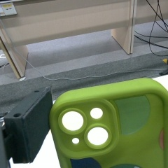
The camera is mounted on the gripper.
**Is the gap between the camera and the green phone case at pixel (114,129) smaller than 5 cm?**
No.

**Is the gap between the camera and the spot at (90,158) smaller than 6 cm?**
No.

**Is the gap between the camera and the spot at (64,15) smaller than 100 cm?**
No.

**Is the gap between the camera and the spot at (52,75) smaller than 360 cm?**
Yes.

